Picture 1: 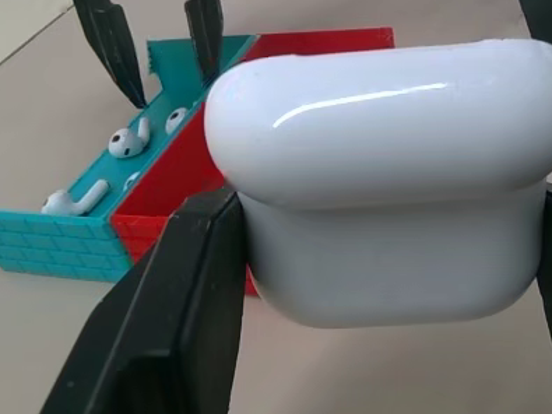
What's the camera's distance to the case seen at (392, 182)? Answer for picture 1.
7.3 cm
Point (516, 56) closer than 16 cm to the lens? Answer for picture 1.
yes
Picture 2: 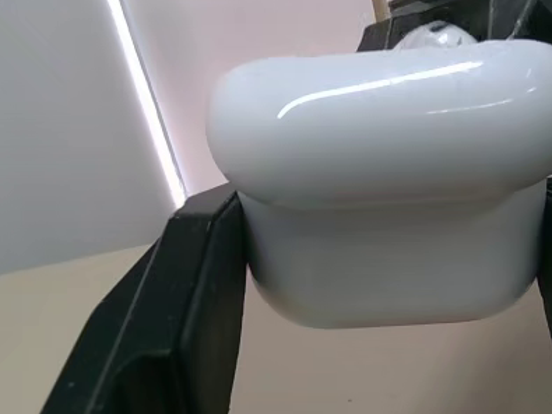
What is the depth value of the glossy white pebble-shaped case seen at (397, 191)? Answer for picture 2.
7.6 cm
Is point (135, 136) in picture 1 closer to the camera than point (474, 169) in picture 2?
no
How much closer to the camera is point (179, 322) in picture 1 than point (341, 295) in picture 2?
2.9 cm
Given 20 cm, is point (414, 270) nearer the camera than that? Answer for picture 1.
yes
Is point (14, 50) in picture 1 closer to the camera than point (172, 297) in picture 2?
no
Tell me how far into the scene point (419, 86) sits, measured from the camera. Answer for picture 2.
7.1 cm
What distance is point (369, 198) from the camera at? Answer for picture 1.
7.6 cm
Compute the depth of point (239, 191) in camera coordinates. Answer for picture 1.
7.9 cm
